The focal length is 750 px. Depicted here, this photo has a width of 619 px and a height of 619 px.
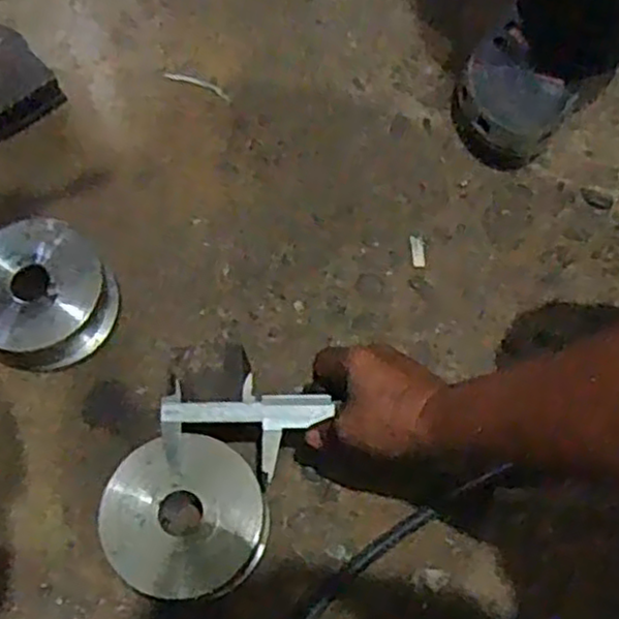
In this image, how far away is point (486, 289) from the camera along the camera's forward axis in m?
0.729

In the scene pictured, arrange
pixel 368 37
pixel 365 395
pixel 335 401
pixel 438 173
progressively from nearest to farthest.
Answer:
1. pixel 365 395
2. pixel 335 401
3. pixel 438 173
4. pixel 368 37

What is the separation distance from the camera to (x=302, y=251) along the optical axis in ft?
2.429

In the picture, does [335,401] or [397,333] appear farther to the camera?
[397,333]

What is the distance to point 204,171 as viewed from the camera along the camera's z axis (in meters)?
0.782

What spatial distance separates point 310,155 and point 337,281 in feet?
0.472

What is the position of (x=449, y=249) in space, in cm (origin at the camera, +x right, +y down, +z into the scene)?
(13.8, -5.9, 74.6)

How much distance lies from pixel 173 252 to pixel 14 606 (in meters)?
0.349

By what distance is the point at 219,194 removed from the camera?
2.527ft

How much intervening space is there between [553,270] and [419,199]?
15.0cm

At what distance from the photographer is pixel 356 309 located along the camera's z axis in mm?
720

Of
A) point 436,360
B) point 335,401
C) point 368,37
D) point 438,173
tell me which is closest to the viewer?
point 335,401

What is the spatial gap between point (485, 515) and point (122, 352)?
1.181 ft

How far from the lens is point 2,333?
2.156 feet

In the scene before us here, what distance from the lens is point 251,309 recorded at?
71.4 centimetres

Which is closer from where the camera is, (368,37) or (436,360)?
(436,360)

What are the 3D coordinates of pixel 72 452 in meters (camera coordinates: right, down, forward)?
(-0.211, 0.127, 0.663)

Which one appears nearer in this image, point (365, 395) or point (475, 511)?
point (365, 395)

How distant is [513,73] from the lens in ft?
2.435

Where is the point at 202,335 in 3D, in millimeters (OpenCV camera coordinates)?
(-101, 25, 707)

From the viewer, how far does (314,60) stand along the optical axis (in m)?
0.842

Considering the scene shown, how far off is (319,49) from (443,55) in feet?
0.448

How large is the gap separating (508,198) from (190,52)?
1.268 feet
